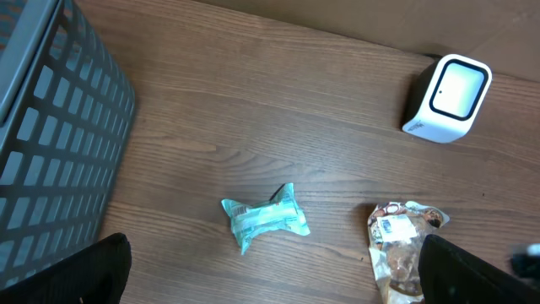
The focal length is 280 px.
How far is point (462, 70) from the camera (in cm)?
41.8
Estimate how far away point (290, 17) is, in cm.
49.2
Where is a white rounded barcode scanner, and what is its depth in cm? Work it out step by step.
Pixel: (452, 84)
Edges: (427, 139), (463, 56)
Size in the image = √((463 − 427)² + (139 − 56)²) = 90 px
Real size ≈ 13.8 cm
Distance = focal length × real size ÷ size in the image = 280 × 13.8 ÷ 90 = 42.9 cm
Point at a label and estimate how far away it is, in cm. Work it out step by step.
Pixel: (396, 227)
Edges: (380, 230), (412, 225)
Size in the image = √((412 − 380)² + (230 − 225)²) = 32 px
Real size ≈ 5.2 cm
Distance = focal length × real size ÷ size in the image = 280 × 5.2 ÷ 32 = 45.5 cm
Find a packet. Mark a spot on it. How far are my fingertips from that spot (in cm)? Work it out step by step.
Where the fingertips would meet: at (269, 250), depth ≈ 9.5 cm
Packet: at (274, 214), depth ≈ 40.6 cm
Ahead = object depth − fingertip depth = 40.6 − 9.5 = 31.1 cm
Right of the fingertips ≈ 0.5 cm
Down from the fingertips ≈ 5.7 cm
Distance = √(ahead² + right² + down²) = √(31.1² + 0.5² + 5.7²) = 31.6 cm
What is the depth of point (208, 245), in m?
0.435
